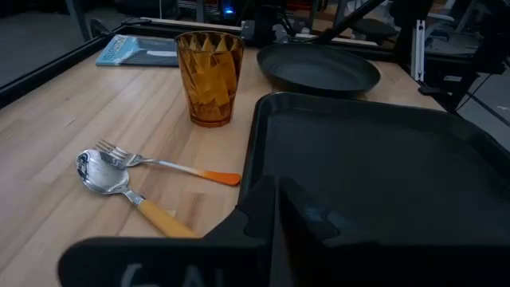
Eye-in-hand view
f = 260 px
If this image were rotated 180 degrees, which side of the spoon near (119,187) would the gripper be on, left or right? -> left
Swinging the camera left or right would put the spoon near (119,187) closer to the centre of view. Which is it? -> left
